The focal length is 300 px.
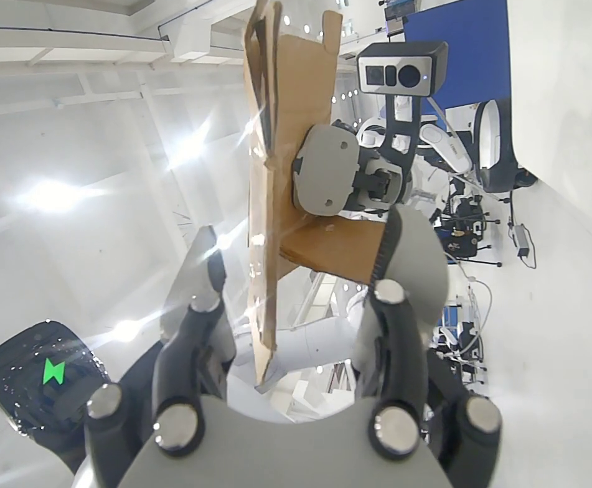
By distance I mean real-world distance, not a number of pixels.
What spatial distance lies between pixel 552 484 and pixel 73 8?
24.559 feet

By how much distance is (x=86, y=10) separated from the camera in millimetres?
4164

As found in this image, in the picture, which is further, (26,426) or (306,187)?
(26,426)

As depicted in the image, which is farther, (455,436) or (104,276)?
(104,276)

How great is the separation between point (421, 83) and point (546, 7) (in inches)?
13.60

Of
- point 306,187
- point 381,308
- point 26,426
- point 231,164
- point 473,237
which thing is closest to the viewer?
point 381,308

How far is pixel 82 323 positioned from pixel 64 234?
1344mm

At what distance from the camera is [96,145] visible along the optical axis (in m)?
4.395

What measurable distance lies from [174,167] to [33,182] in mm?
2161

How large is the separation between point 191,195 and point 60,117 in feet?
7.702

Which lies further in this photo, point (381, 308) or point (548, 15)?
point (548, 15)

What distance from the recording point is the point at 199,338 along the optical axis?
0.083 m

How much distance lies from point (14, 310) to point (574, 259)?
548.8 cm

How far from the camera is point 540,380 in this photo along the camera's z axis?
2.060 m

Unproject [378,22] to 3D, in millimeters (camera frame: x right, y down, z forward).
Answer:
(1743, -4530, 5809)

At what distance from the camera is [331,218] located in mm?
218

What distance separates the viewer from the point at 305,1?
6262 mm

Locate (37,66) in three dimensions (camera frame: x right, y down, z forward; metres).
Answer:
(-3.718, -2.550, 3.797)

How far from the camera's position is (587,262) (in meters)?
1.368

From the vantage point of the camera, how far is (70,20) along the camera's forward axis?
12.983ft

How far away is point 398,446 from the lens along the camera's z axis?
0.057 meters

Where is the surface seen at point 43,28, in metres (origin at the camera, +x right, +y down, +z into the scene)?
(-3.598, -3.063, 3.687)

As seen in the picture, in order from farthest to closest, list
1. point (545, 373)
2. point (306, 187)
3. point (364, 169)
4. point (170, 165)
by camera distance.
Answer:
point (170, 165) → point (545, 373) → point (364, 169) → point (306, 187)
